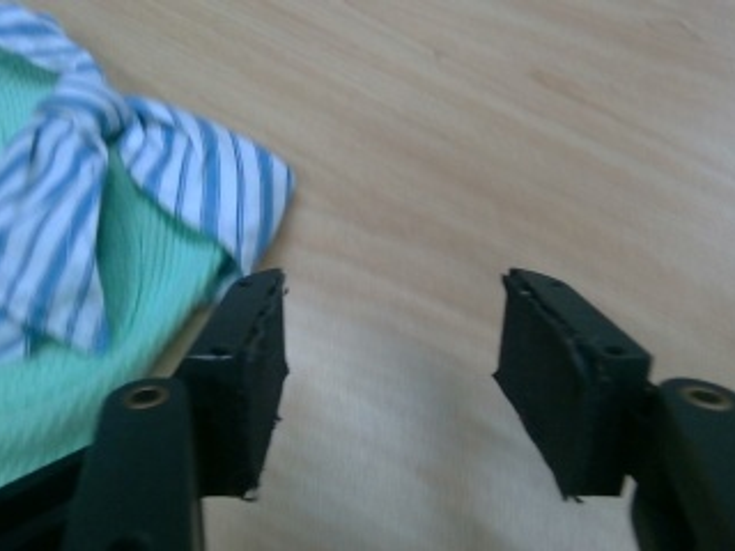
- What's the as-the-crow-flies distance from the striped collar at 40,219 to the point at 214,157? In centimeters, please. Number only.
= 4.7
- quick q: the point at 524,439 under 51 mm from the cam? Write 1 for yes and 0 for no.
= 0
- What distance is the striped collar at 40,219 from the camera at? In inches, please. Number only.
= 4.7
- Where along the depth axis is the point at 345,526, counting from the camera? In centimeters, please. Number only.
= 11.2
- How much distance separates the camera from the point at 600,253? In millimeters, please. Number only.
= 151
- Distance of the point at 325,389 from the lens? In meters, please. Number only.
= 0.127
